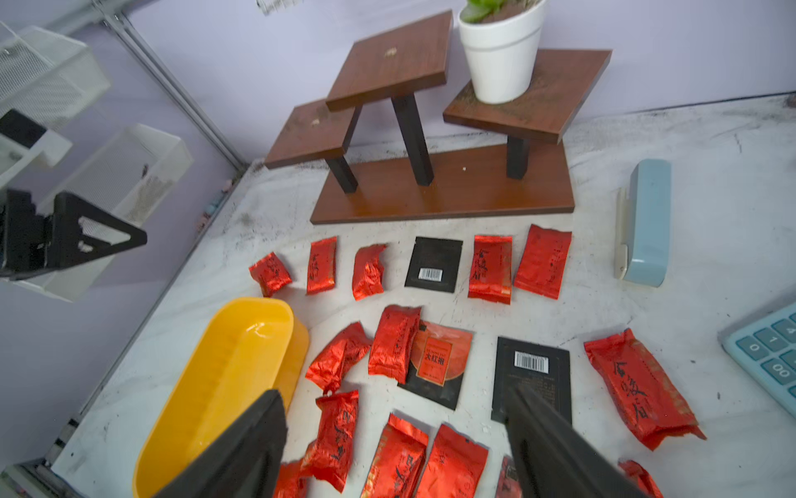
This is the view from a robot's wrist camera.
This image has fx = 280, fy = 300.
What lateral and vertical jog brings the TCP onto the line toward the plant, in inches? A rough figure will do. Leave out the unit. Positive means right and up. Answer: [4, 5]
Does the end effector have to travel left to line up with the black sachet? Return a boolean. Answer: False
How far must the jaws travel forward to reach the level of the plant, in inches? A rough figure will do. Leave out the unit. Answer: 11
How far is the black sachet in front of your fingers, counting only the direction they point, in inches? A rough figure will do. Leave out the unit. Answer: 6
